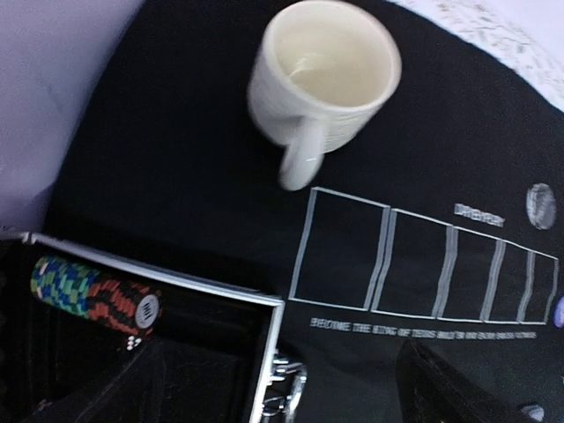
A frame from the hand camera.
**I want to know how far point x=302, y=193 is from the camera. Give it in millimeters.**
247mm

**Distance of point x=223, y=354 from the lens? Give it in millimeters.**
213mm

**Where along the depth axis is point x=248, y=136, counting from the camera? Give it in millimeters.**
244mm

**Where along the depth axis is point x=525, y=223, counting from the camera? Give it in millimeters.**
286mm

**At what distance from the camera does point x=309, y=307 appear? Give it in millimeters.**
239mm

